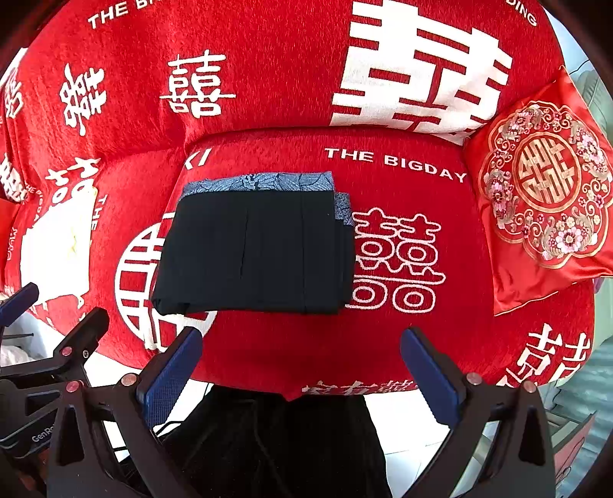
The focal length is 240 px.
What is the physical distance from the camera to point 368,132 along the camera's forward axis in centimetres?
43.7

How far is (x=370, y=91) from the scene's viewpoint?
12.97 inches

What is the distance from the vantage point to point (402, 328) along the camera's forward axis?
0.343 meters

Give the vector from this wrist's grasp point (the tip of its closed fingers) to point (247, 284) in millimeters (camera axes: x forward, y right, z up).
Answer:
(171, -69, 6)

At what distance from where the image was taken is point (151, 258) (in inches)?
16.49

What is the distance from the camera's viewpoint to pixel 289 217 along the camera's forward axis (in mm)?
314

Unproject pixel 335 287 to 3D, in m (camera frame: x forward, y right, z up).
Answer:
(0.295, 0.046, -0.034)

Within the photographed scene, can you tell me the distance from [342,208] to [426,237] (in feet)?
0.545

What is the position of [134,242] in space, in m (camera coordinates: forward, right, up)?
(0.420, -0.358, 0.041)

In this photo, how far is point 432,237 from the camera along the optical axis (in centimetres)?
36.8

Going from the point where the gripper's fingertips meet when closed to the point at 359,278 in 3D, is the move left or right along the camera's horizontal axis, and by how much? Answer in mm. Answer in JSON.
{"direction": "right", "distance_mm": 92}

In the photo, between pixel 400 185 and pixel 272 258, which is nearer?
pixel 272 258

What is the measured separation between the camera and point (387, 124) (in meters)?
0.396

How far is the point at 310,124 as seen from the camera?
0.412 m

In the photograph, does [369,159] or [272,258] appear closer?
[272,258]

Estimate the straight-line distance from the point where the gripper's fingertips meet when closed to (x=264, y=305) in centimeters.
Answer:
17.4

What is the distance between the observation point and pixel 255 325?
35.8 centimetres

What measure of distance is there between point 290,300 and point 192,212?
0.197m

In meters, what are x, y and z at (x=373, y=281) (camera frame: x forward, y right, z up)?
(0.355, 0.116, -0.031)

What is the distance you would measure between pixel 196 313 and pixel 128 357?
0.246 m

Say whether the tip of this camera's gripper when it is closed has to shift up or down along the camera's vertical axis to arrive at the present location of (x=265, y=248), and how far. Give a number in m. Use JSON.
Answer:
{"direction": "up", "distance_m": 0.053}

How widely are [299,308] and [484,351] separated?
368 mm

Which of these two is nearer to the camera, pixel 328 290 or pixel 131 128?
pixel 328 290

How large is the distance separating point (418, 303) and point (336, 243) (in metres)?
0.175

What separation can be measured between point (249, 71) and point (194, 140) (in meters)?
0.216
